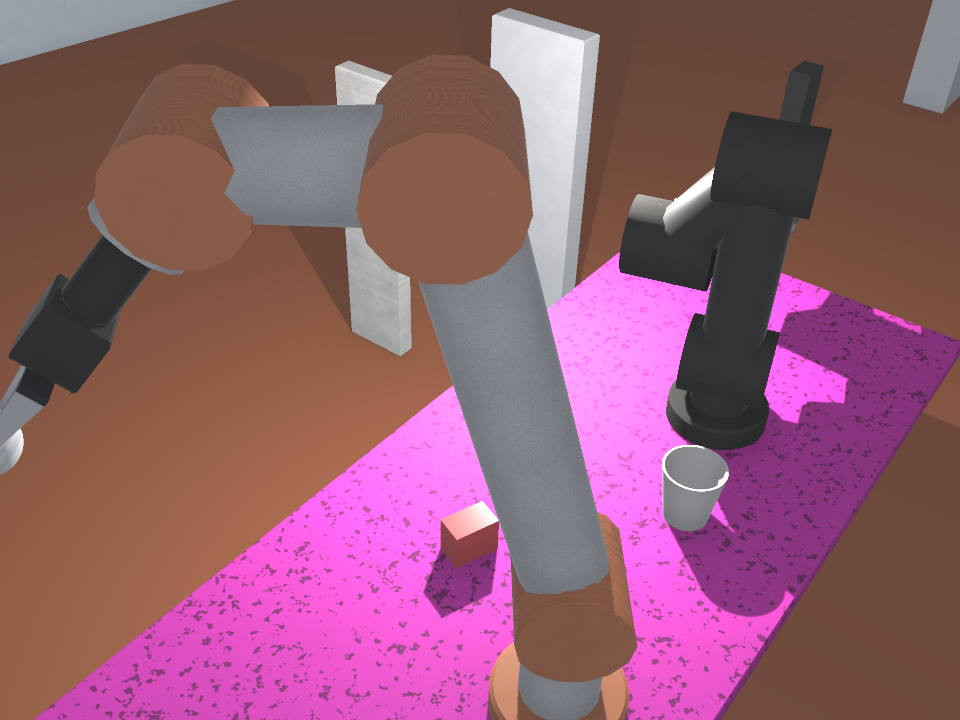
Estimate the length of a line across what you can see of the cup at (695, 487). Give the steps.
True span ≈ 10.2 cm
Edges: (695, 445), (695, 530)
Span in the image = 530 − 445 = 85 px
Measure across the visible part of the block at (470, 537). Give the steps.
True span ≈ 5.8 cm
Edges: (459, 511), (479, 556)
Span in the image = √((479 − 459)² + (556 − 511)²) = 49 px
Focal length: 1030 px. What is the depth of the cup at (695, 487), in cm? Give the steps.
Distance from the camera = focal length × true span ÷ span in the image = 1030 × 10.2 ÷ 85 = 123.6 cm
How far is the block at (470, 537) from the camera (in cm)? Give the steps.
Distance from the camera = focal length × true span ÷ span in the image = 1030 × 5.8 ÷ 49 = 121.9 cm
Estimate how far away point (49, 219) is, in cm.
299.3
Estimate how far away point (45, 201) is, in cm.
307.2
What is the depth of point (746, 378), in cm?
130.2
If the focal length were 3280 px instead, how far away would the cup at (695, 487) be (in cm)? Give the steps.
Distance from the camera = focal length × true span ÷ span in the image = 3280 × 10.2 ÷ 85 = 393.6 cm
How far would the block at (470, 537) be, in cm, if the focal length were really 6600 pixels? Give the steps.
Distance from the camera = focal length × true span ÷ span in the image = 6600 × 5.8 ÷ 49 = 781.2 cm
